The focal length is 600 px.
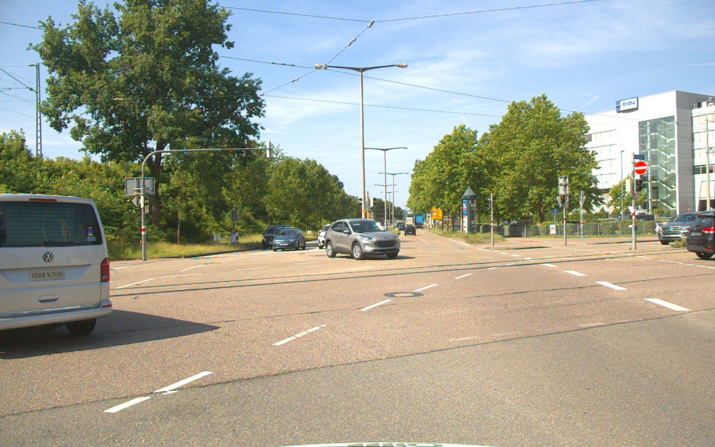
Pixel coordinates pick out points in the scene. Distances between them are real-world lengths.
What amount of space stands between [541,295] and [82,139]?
37486mm

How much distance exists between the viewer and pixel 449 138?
242 ft

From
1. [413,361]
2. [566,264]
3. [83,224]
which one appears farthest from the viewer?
[566,264]

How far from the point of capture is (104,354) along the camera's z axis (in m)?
7.53

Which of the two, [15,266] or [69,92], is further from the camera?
[69,92]

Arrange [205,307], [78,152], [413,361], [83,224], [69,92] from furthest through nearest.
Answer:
[78,152], [69,92], [205,307], [83,224], [413,361]

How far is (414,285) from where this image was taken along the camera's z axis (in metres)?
14.7

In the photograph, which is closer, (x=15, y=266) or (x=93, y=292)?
(x=15, y=266)

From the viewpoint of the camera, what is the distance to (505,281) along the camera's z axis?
15.2 metres

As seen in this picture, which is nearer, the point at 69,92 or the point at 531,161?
the point at 69,92

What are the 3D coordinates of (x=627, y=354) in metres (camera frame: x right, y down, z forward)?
(3.05, 1.48, 6.94)

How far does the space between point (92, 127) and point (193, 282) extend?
3911 centimetres

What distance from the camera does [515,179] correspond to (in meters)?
68.7

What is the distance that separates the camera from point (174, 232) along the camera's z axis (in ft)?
169

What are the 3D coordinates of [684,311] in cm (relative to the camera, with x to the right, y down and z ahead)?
(530, 145, 992)

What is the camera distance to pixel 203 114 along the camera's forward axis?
49297 millimetres

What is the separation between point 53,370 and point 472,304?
6.99m

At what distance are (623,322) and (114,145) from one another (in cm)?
4538

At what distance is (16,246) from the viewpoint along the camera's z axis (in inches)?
284

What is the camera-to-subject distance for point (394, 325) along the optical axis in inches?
361

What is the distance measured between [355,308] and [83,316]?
15.7 feet

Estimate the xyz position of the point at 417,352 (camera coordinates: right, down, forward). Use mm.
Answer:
(654, 1520, 7227)

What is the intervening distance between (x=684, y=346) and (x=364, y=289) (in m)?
7.63
